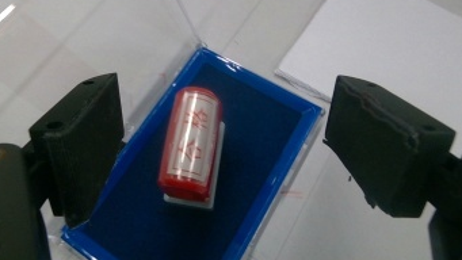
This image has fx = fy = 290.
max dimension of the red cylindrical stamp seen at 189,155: 1.7 in
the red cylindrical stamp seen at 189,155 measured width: 0.8 in
